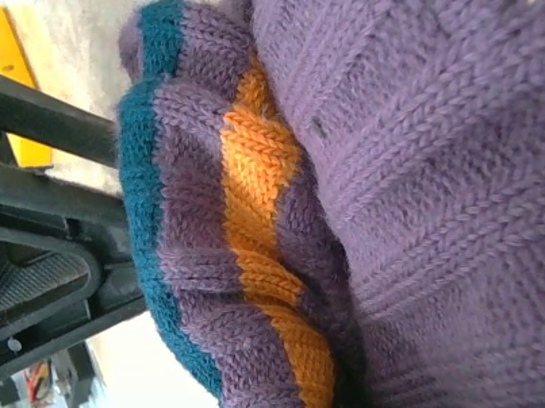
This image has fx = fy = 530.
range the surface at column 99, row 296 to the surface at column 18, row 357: 1.9 cm.
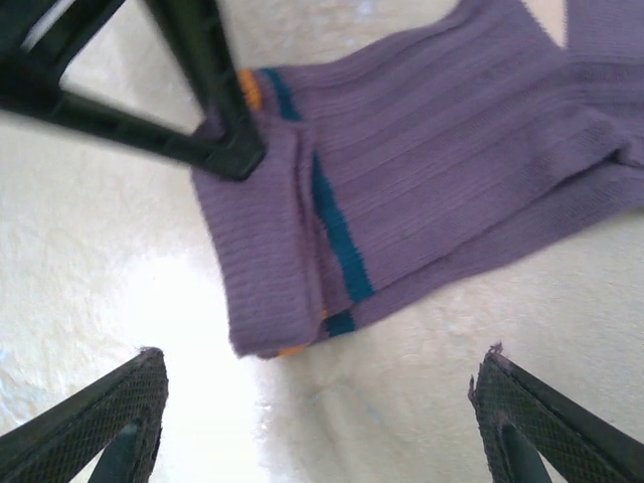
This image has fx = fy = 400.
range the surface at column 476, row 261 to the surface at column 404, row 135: 5.9 cm.
